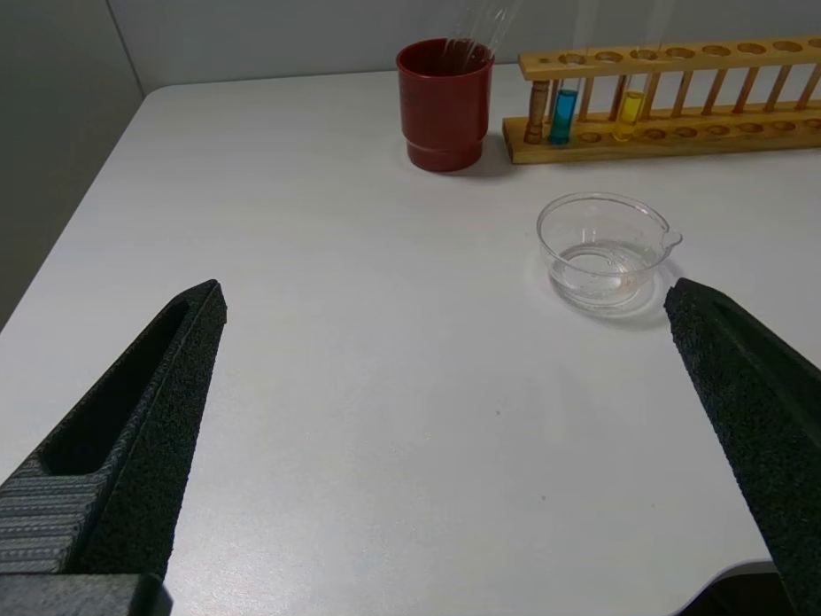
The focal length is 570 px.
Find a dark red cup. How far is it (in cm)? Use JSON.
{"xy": [447, 134], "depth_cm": 48.5}
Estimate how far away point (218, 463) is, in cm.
31.7
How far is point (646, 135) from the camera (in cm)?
50.5
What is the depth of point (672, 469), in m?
0.299
